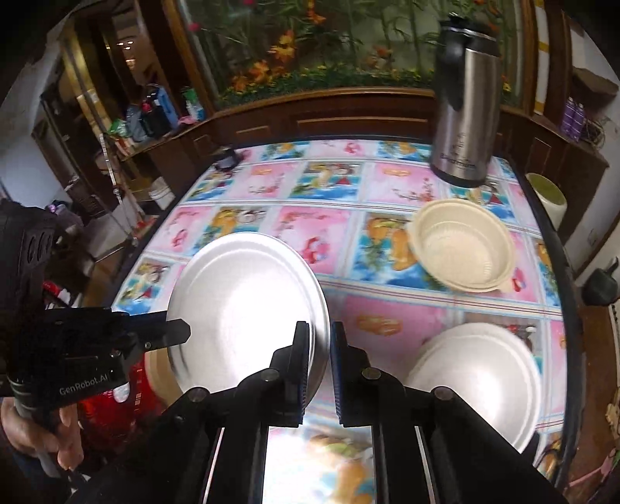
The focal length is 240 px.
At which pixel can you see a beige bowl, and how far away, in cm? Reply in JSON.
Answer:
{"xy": [463, 248], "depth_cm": 29.1}

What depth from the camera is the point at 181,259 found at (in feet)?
1.271

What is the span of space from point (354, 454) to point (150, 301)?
15.40 inches

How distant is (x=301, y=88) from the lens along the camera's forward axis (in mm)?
995

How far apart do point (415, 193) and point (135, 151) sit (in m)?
2.003

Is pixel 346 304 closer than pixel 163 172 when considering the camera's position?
Yes

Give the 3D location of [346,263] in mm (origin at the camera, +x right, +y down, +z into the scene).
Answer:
(40, -5, 315)

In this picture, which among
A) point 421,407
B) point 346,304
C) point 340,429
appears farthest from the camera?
point 346,304

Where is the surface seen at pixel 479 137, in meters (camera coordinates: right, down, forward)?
(0.272, -0.216, 0.285)

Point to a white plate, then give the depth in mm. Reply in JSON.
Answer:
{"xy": [248, 310], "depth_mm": 178}

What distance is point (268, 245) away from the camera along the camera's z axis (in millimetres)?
157

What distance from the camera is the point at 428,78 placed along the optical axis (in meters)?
0.778

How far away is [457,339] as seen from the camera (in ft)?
0.587

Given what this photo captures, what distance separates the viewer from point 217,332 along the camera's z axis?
17.6 cm

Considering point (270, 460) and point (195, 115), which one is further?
point (195, 115)

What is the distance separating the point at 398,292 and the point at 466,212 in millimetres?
156

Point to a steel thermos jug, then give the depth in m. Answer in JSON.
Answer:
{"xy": [463, 116], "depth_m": 0.270}

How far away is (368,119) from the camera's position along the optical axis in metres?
1.009

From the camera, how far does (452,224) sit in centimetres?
30.3

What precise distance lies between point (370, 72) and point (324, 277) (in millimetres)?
1137
